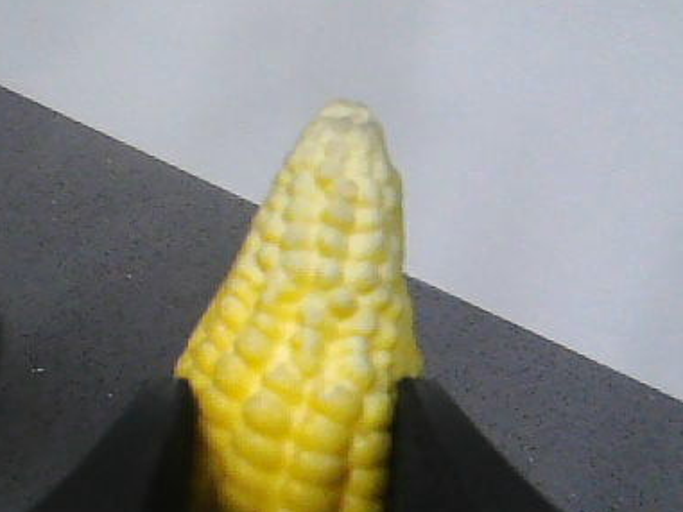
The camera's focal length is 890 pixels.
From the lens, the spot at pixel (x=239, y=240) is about 31 in away.
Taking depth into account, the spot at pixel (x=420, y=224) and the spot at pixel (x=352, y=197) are 26 in apart.
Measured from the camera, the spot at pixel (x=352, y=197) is 4 in away.
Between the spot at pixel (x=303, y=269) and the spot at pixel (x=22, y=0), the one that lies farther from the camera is the spot at pixel (x=22, y=0).
